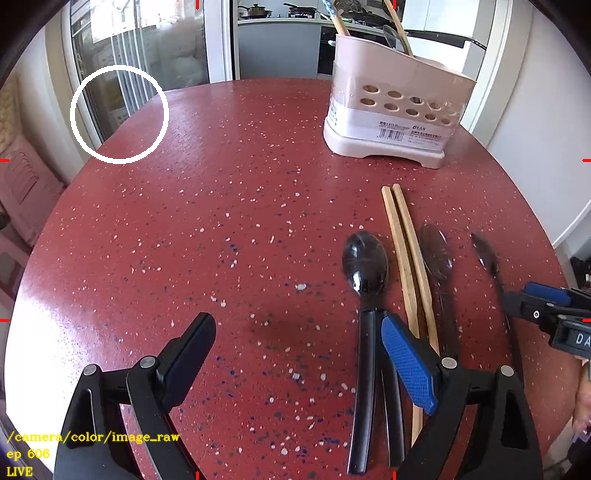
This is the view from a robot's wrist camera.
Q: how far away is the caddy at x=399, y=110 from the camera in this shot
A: Somewhere near 17.7 cm.
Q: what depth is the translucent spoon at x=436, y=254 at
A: Around 15.1 cm.
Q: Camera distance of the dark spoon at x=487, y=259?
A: Roughly 16.4 cm.
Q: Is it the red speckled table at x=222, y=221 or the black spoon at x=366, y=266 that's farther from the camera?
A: It's the red speckled table.
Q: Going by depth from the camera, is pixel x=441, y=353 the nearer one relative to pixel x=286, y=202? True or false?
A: True
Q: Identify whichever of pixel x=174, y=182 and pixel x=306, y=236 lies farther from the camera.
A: That would be pixel x=174, y=182.
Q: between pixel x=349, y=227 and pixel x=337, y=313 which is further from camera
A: That would be pixel x=349, y=227.
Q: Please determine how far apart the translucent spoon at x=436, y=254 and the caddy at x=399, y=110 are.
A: It comes to 14.4 cm.
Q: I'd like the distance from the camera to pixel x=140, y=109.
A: Roughly 35.0 cm from the viewpoint.
